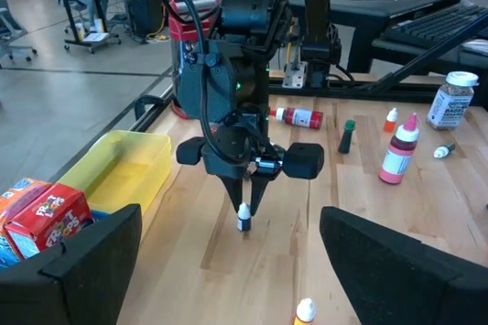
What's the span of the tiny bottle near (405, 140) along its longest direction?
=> 0.100 m
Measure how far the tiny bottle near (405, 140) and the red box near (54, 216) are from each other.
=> 0.437 m
